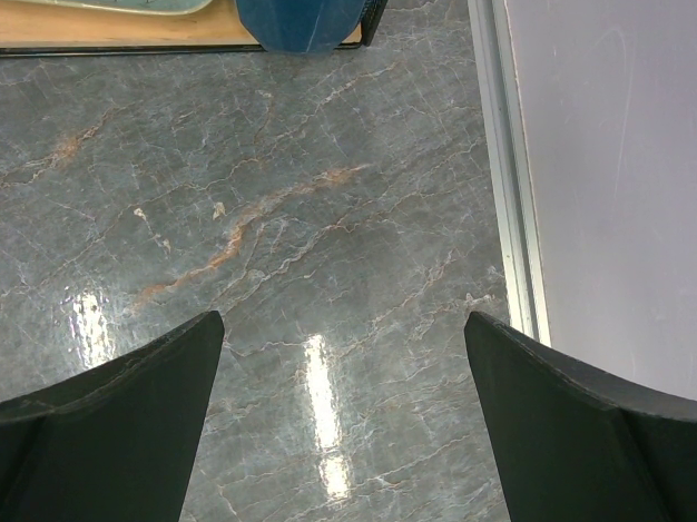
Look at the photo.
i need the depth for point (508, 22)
32.1 cm
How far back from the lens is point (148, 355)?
10.4 cm
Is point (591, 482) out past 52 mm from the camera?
yes
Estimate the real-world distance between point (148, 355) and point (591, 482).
9.6 cm
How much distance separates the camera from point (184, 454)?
11.6 cm
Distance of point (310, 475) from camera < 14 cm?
no
